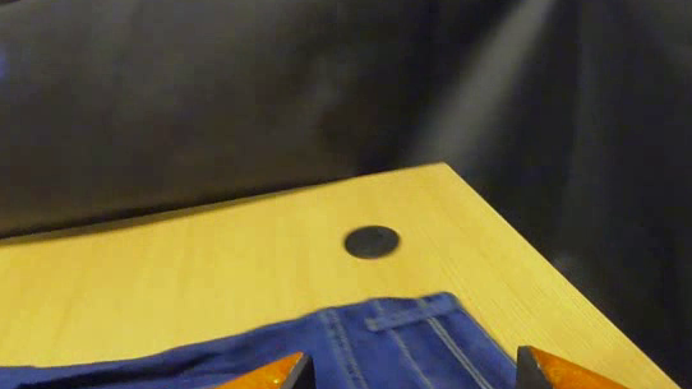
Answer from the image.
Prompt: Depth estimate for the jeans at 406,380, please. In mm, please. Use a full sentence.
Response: Relative to the camera, the jeans at 406,380 sits at a depth of 249 millimeters.

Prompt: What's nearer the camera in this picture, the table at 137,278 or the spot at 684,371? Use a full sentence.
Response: Of the table at 137,278 and the spot at 684,371, nearest the camera position is the table at 137,278.

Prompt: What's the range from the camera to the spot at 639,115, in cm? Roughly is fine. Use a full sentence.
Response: Along the camera's viewing axis, the spot at 639,115 is 50 centimeters out.

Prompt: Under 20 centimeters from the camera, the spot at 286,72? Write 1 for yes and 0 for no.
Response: 0

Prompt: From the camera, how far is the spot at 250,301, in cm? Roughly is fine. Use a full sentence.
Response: The spot at 250,301 sits 36 centimeters from the camera.

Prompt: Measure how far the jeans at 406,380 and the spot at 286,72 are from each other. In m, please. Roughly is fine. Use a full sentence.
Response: The segment joining the jeans at 406,380 and the spot at 286,72 has a length of 0.38 meters.

